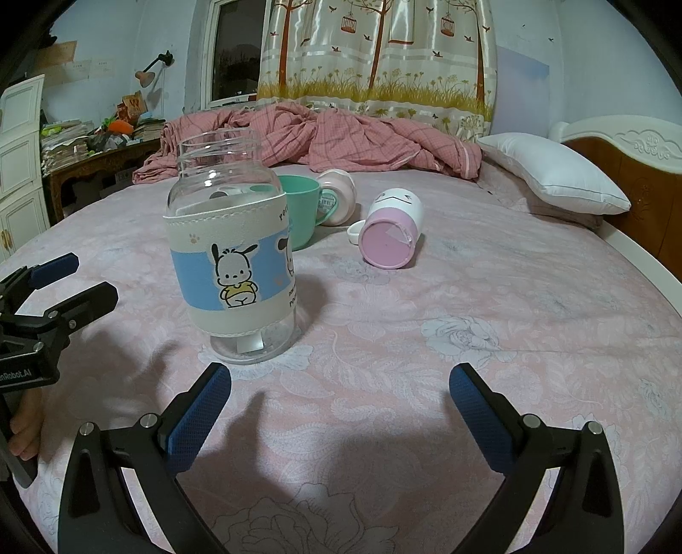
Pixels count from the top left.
distance camera to the point at (552,289) (cm) = 26.6
measured distance the point at (510,344) to the point at (394,367) (cm) = 10.8
the point at (370,85) depth beyond the point at (255,386) (cm) = 81.7
the point at (510,344) range from camera (cm) = 18.1
farther object (the point at (537,144) | the point at (394,367)) = point at (537,144)
